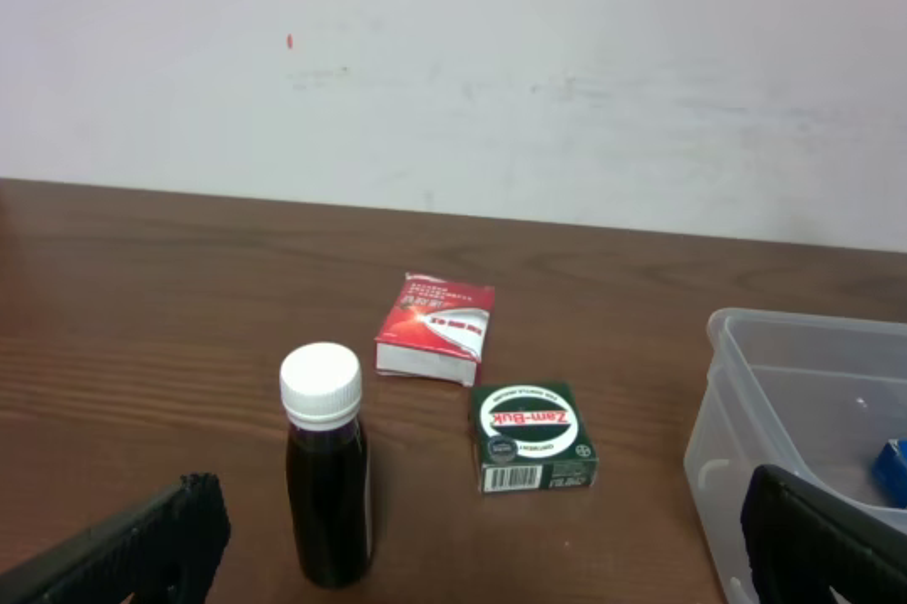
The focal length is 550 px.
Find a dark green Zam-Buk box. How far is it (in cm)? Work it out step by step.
Location: (537, 455)
Opposite edges: (478, 441), (585, 432)
Span in the image = √((585 − 478)² + (441 − 432)²) = 107 px
Real span ≈ 6.1 cm
Depth = focal length × real span / span in the image = 550 × 6.1 / 107 = 31.4 cm
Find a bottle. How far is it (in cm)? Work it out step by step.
Location: (327, 456)
Opposite edges: (286, 468), (368, 463)
Span in the image = √((368 − 286)² + (468 − 463)²) = 82 px
Real span ≈ 3.2 cm
Depth = focal length × real span / span in the image = 550 × 3.2 / 82 = 21.5 cm
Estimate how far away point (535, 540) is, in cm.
27.4
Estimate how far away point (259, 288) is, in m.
0.46
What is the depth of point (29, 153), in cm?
60.7
